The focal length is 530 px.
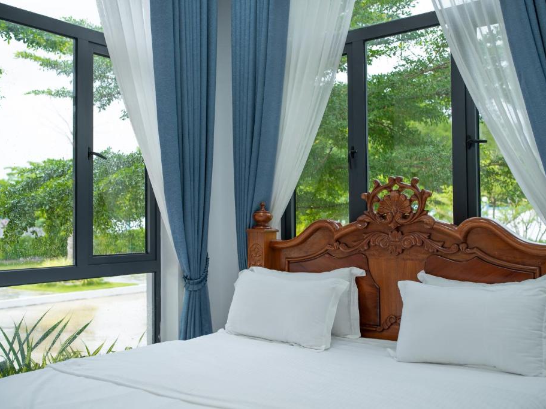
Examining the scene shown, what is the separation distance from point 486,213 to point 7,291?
241 centimetres

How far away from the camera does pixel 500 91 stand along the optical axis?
241cm

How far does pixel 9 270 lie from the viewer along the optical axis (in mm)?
2553

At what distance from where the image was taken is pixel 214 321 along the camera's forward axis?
3422 mm

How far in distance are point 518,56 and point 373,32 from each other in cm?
89

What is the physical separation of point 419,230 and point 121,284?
170cm

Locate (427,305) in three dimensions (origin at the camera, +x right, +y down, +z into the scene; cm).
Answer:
(64, 42, 221)

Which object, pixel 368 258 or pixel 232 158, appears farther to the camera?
pixel 232 158

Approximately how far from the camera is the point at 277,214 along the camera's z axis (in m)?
3.17

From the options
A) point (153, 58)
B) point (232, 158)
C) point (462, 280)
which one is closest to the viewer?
point (462, 280)

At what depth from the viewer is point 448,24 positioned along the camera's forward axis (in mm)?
2557

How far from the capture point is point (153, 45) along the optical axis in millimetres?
2975

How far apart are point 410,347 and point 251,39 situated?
202 cm

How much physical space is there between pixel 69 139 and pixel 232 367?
1558mm

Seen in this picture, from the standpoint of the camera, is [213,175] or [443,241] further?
[213,175]

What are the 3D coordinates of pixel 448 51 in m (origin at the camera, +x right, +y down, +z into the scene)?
(0.92, -0.80, 2.76)

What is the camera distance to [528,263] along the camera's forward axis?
230 cm

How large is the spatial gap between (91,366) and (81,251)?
0.90 m

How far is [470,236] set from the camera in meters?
2.46

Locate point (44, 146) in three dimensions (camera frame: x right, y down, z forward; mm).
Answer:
(-1180, -300, 2752)

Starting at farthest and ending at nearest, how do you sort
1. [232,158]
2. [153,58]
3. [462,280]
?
[232,158] → [153,58] → [462,280]

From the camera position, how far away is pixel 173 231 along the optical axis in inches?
120

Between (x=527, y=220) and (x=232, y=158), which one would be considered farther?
(x=232, y=158)
